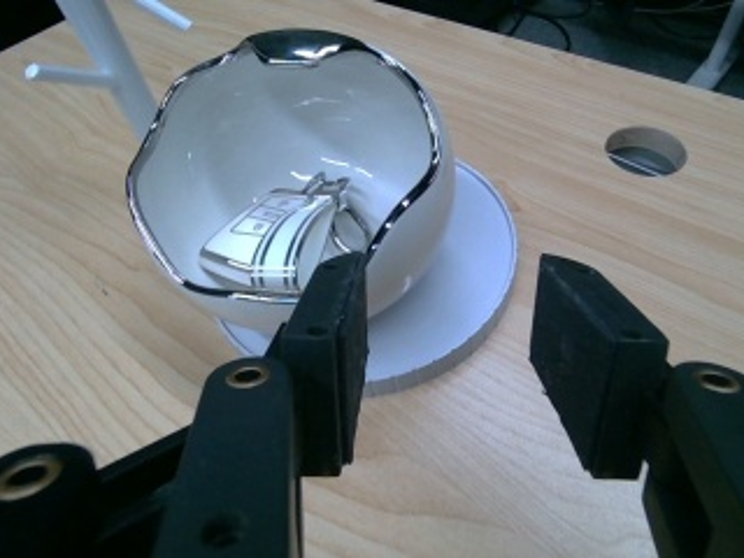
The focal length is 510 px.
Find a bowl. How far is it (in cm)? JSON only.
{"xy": [294, 168], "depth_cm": 26.9}
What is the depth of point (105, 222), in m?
0.322
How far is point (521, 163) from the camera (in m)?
0.324
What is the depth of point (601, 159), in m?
0.321
